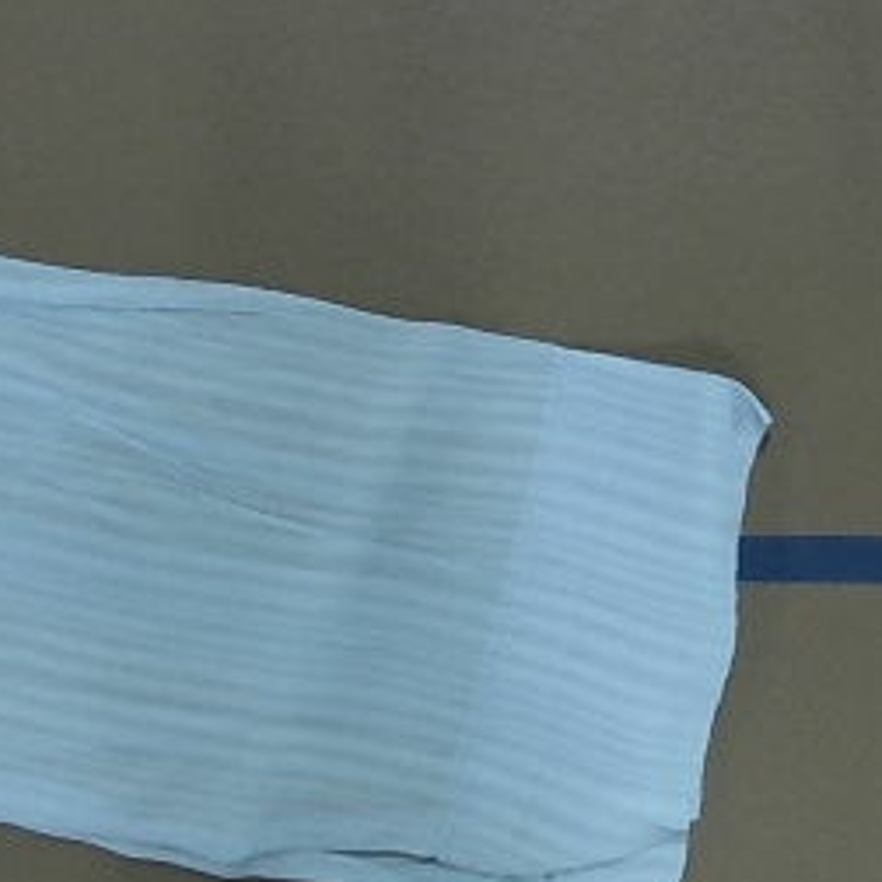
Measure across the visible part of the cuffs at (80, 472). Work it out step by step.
True size ≈ 11.8 cm
Opposite edges: (6, 821), (123, 277)
Size in pixels = √((123 - 6)² + (821 - 277)²) = 556 px
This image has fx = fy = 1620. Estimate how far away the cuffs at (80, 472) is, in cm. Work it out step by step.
Depth = focal length × true size / size in pixels = 1620 × 11.8 / 556 = 34.4 cm
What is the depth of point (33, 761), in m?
0.342
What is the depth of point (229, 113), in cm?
34.4
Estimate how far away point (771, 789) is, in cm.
34.5
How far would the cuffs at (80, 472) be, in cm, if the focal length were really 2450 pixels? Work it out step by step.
Depth = focal length × true size / size in pixels = 2450 × 11.8 / 556 = 52.0 cm
